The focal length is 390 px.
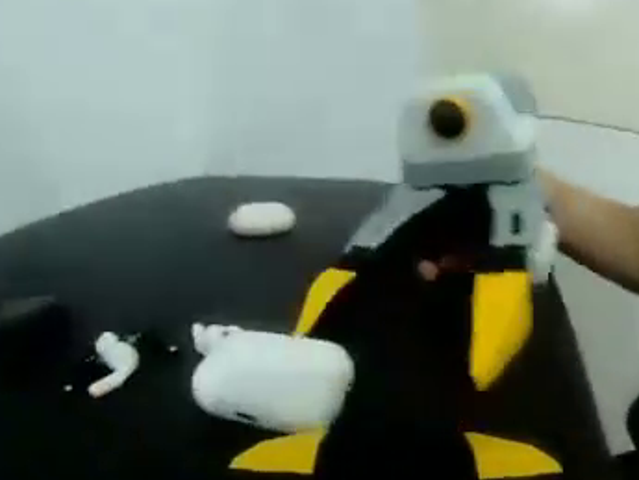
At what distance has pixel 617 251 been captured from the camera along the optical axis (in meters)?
0.267

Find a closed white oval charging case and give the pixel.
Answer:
(273, 377)

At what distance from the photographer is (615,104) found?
0.531m

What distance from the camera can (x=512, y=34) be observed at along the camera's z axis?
573 millimetres

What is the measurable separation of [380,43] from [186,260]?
565 millimetres

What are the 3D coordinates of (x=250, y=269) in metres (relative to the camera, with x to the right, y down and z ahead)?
(-0.051, 0.021, 0.288)

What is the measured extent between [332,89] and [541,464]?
740 mm

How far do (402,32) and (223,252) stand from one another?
1.820ft

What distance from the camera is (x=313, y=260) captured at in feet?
0.997

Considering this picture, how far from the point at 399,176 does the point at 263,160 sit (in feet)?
0.952

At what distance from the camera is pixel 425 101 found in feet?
0.662

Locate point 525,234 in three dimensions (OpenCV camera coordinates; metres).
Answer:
(0.092, -0.003, 0.160)

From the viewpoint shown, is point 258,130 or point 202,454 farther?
point 258,130

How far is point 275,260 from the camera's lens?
307mm

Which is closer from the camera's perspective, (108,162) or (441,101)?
(441,101)

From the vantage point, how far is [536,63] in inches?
22.54

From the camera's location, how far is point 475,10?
1.921 ft

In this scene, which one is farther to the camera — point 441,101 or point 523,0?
point 523,0
